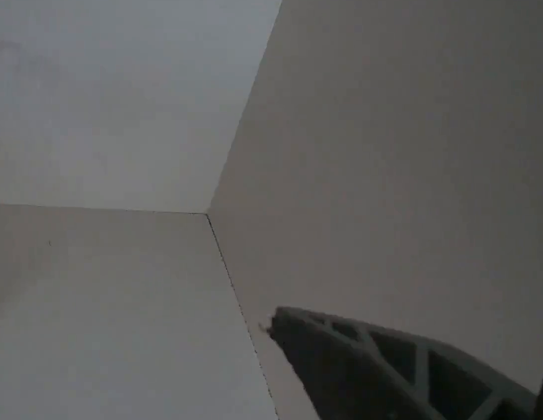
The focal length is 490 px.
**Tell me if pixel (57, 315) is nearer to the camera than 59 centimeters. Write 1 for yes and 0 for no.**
1

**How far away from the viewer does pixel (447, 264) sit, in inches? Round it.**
10 inches.

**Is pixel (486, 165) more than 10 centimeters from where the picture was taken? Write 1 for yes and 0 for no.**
1

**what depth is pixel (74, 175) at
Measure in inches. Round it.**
17 inches.

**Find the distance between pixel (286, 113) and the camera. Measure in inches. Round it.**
15 inches.

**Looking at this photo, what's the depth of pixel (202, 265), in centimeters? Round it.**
45 centimeters.

